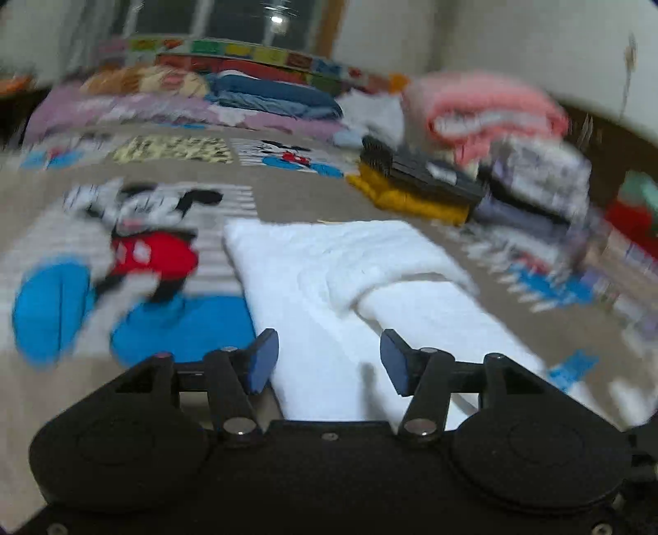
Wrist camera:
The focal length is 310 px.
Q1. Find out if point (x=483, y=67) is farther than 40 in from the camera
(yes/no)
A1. Yes.

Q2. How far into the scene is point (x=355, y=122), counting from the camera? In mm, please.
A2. It's about 1247 mm away.

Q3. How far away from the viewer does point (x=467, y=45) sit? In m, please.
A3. Depth: 1.361 m.

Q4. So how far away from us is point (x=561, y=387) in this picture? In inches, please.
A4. Depth: 8.2 in.

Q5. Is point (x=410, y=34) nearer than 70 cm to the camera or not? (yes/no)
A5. No.

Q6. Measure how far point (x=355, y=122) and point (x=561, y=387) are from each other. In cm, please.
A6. ~128.1 cm

